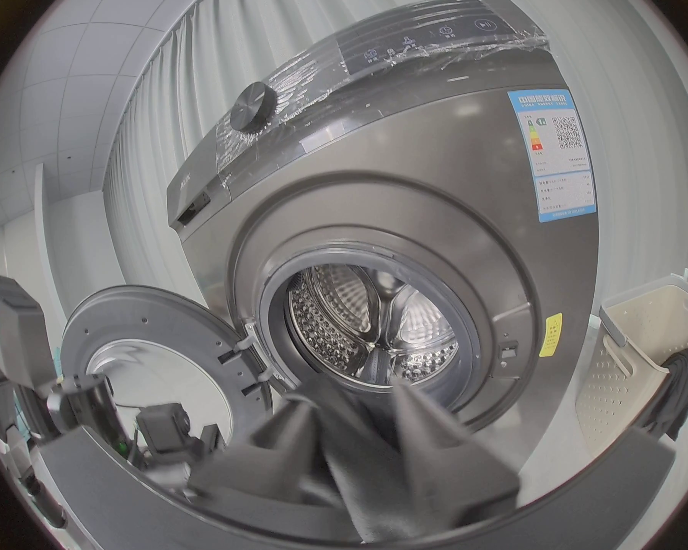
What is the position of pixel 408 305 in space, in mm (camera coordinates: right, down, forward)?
(175, 85, 527)

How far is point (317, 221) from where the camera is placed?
213 mm

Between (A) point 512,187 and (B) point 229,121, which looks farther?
(B) point 229,121

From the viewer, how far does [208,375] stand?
0.290 m

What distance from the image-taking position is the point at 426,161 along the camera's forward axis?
0.142 metres

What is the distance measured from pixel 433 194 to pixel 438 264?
0.220 ft

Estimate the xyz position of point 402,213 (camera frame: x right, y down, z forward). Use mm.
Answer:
(54, -57, 174)

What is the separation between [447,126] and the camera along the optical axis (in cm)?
12.3

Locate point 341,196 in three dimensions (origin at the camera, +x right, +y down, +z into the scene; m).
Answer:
(-0.003, -0.077, 0.189)

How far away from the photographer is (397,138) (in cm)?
14.2

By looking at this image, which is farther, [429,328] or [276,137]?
[429,328]

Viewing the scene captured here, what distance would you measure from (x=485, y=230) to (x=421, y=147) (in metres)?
0.089

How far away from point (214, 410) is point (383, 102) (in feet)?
1.678

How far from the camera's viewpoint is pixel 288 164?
0.612ft

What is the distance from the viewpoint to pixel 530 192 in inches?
4.53

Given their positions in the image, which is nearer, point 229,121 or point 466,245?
point 466,245

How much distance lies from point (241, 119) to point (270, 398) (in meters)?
0.467

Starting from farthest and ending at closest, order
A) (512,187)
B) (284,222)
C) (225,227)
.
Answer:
(225,227), (284,222), (512,187)

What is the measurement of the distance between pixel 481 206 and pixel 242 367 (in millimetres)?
410

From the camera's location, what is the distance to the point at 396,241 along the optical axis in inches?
7.38

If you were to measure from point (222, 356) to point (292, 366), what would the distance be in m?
0.126

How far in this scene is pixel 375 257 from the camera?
0.194 metres

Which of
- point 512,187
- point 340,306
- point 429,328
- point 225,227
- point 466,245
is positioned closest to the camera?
point 512,187
